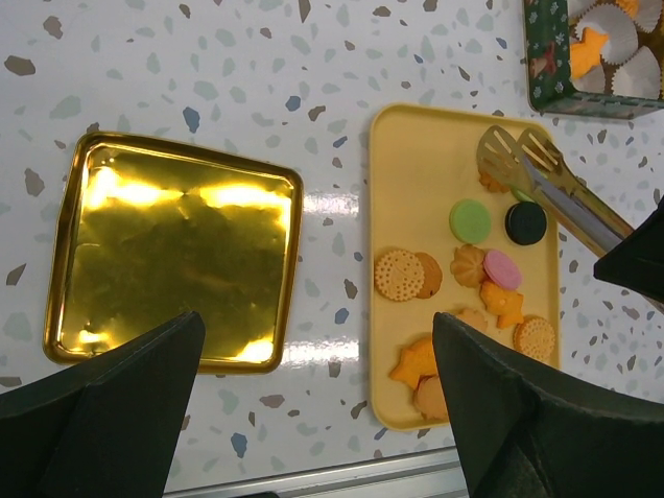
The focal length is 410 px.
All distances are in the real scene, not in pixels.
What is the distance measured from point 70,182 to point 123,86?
3.40 inches

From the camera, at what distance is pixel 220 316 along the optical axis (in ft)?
1.103

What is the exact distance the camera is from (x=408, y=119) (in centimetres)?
39.6

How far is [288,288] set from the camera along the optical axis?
0.352 meters

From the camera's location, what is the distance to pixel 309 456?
1.167ft

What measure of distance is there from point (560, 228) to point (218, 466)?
422 millimetres

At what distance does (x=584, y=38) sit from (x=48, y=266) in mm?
551

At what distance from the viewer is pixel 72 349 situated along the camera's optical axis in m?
0.304

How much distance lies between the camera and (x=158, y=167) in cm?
32.5

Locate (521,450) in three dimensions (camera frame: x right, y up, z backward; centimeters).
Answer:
(3.7, -4.0, -7.9)

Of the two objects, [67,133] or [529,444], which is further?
[67,133]

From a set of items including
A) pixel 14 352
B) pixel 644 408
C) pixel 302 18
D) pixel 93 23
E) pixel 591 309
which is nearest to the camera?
pixel 644 408

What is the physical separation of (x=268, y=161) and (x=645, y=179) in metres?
0.468

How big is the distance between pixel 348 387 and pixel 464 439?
0.267 m

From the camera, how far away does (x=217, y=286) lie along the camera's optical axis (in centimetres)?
33.6

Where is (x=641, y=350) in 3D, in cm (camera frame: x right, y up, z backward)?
(37.8, -12.4, -48.4)

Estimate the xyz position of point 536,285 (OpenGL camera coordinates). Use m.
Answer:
(0.220, -0.040, -0.433)

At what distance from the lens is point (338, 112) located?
37.6 centimetres

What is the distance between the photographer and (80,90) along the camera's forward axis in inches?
12.34

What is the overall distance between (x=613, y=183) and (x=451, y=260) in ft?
0.815

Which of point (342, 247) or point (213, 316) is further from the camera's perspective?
point (342, 247)

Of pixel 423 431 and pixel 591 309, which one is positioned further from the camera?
pixel 591 309

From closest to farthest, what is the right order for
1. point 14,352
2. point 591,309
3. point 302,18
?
point 14,352 → point 302,18 → point 591,309
